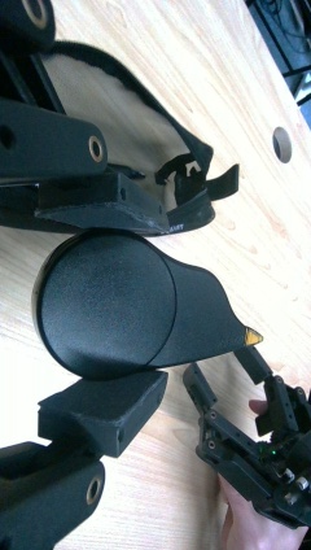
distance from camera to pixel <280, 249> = 382 millimetres
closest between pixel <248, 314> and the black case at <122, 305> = the black case at <122, 305>
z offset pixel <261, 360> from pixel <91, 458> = 210 millimetres
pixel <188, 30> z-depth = 288 millimetres
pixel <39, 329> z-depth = 81 millimetres
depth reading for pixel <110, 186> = 71 millimetres
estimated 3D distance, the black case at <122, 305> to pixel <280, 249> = 345 millimetres
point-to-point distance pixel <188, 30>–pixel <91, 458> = 373 millimetres
